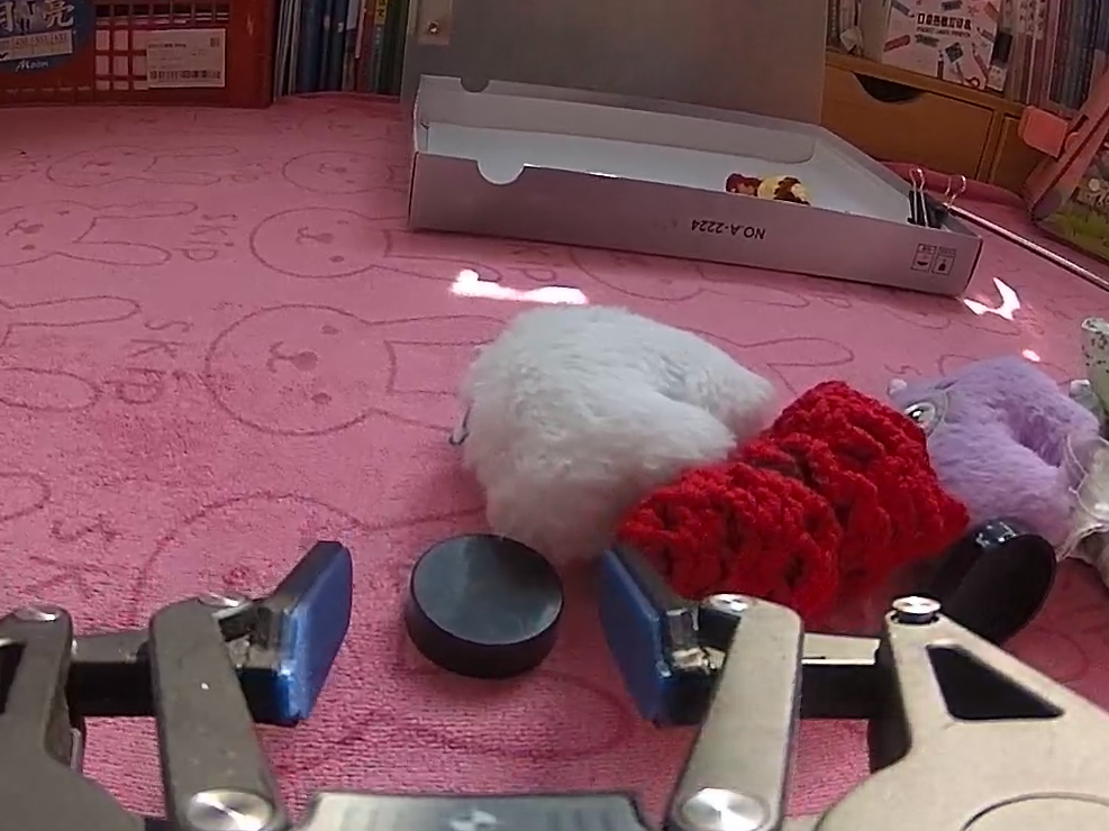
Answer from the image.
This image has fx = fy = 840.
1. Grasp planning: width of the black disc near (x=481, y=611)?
1.2 inches
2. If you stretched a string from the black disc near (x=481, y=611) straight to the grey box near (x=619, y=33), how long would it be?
20.0 inches
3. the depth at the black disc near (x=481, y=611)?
6.6 inches
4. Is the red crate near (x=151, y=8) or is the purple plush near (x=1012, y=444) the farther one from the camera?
The red crate
